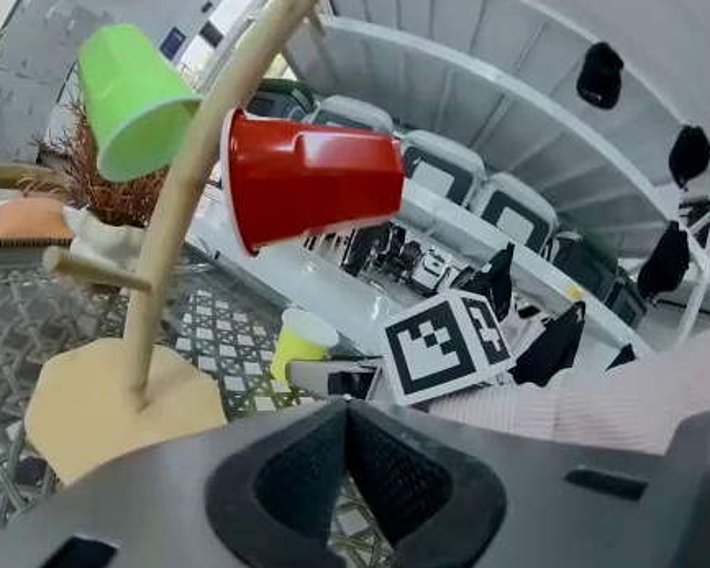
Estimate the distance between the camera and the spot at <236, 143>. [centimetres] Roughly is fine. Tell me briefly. Estimated at 9 cm.
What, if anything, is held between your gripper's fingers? Nothing at all
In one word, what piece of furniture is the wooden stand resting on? Table
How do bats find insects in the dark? Many bats use echolocation, making high-pitched calls and listening for the echoes.
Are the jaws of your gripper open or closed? They look closed
